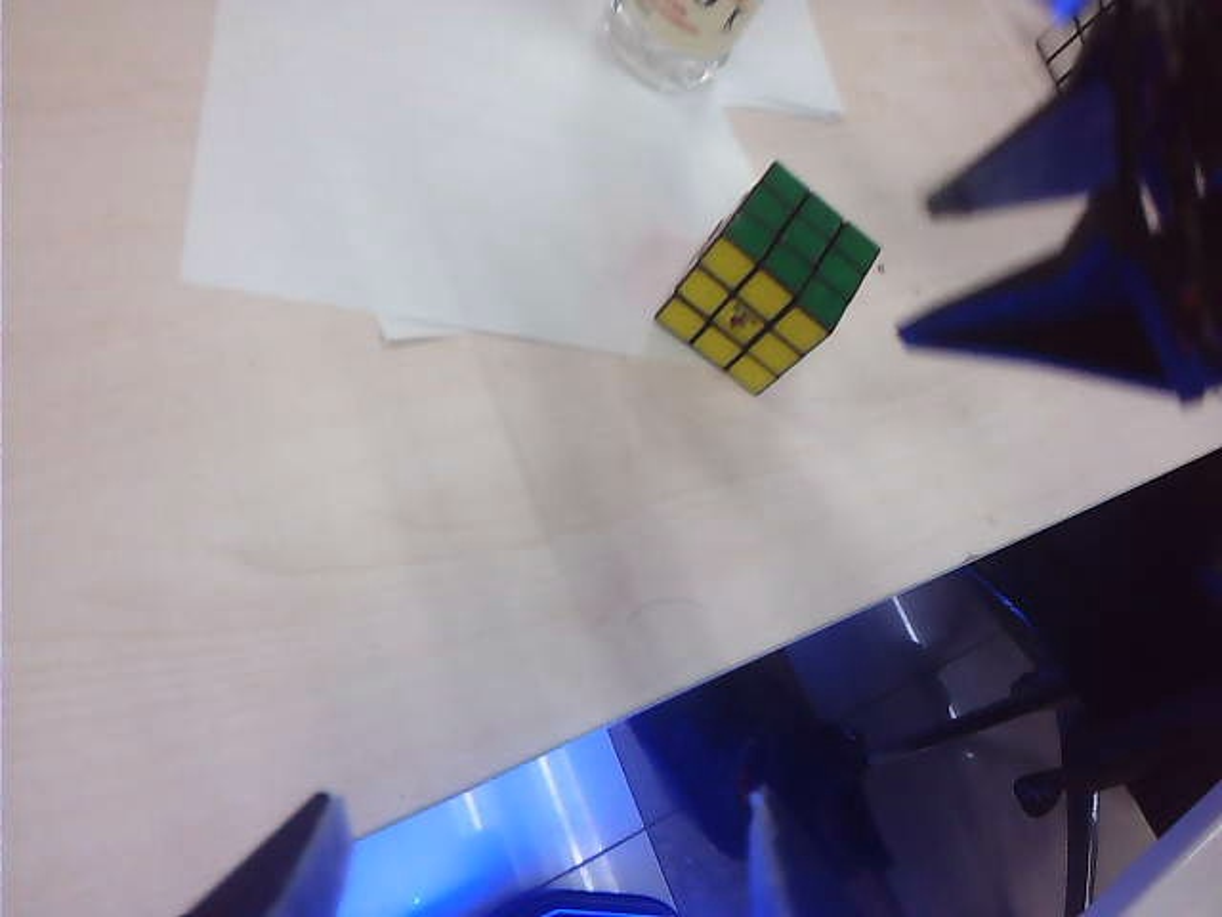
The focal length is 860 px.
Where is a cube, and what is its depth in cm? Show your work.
Pixel: (770, 285)
Endpoints: (709, 359), (833, 209)
Apparent size = √((833 − 709)² + (359 − 209)²) = 195 px
True size ≈ 7.8 cm
Depth = focal length × true size / apparent size = 860 × 7.8 / 195 = 34.4 cm
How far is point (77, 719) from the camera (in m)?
0.230
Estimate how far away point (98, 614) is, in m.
0.241
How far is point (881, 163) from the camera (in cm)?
48.6
